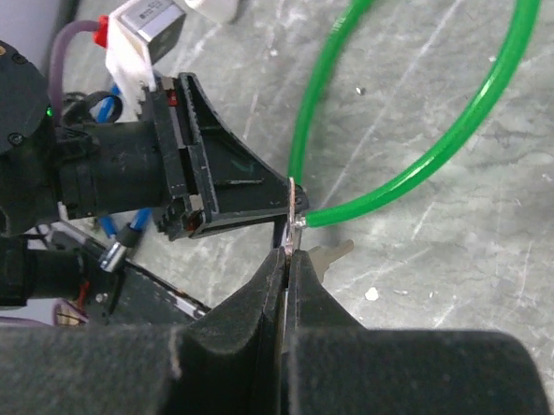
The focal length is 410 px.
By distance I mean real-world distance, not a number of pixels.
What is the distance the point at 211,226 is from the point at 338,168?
11.9cm

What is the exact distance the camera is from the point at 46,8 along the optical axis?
2.349 ft

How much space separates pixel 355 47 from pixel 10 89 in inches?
9.93

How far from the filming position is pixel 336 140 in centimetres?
33.2

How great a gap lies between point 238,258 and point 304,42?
209mm

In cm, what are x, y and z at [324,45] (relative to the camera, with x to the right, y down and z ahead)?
(4.2, -14.2, 35.2)

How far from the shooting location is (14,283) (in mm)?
467

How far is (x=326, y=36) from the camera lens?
13.88 inches

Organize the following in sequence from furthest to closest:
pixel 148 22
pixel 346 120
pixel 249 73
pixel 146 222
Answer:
1. pixel 146 222
2. pixel 249 73
3. pixel 346 120
4. pixel 148 22

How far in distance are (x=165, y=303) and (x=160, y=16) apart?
0.293 meters

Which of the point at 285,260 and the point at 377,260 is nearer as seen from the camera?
the point at 285,260

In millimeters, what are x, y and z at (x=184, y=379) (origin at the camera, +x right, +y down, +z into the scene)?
(-8, 15, 37)

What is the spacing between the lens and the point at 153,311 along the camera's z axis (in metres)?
0.459

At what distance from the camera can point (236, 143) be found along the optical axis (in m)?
0.280

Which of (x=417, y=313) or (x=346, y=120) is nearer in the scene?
(x=417, y=313)

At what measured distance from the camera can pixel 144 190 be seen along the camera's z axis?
250 mm

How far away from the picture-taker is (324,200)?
331mm

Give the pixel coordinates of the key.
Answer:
(291, 203)
